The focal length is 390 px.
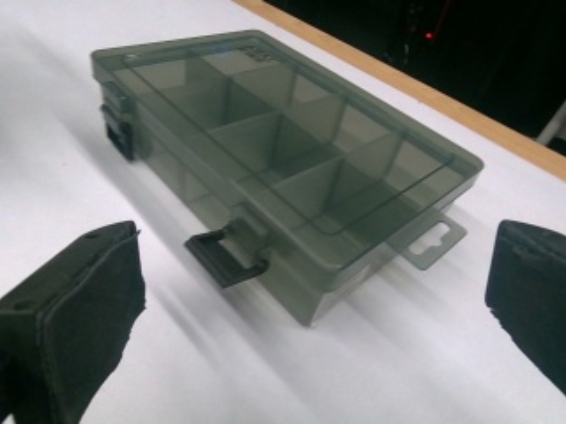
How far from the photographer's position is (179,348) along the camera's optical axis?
0.507 feet

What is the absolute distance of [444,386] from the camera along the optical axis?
0.542 ft

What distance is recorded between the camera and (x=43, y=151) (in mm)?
223

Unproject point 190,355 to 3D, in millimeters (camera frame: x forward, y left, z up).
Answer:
(154, 37, -58)

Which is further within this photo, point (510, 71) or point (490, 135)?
point (510, 71)

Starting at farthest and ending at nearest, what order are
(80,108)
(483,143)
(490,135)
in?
(490,135) → (483,143) → (80,108)

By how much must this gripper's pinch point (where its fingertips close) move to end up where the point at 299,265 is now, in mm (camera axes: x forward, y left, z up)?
(38, 1, -14)

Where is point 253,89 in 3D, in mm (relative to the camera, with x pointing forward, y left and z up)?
(265, 20, 85)

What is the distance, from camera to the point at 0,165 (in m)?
0.208

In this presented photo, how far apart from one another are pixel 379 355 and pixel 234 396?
66 mm

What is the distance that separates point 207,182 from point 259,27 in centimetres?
33.5

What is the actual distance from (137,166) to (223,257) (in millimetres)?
107

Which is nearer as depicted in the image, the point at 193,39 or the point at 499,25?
the point at 193,39

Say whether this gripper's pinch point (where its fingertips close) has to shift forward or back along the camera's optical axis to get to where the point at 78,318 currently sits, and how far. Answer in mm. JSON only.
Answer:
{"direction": "back", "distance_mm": 49}

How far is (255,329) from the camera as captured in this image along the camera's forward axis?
0.550 feet

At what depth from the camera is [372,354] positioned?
17.0 centimetres

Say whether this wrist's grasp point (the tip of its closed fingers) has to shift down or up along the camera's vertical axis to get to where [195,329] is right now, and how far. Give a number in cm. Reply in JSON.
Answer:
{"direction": "down", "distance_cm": 4.3}

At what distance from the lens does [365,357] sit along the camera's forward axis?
16.8cm

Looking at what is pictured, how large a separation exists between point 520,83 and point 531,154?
1462 millimetres

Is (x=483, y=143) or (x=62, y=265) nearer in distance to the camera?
(x=62, y=265)

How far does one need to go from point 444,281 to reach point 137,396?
0.160 meters

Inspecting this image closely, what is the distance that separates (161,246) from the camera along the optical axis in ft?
0.624

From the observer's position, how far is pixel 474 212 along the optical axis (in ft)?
0.856

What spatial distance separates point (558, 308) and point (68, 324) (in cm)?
8.7

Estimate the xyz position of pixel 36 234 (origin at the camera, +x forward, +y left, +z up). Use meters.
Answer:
(0.181, 0.117, -0.011)

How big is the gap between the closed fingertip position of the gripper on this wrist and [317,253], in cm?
3.3

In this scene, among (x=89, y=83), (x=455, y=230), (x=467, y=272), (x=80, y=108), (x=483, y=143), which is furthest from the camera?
(x=483, y=143)
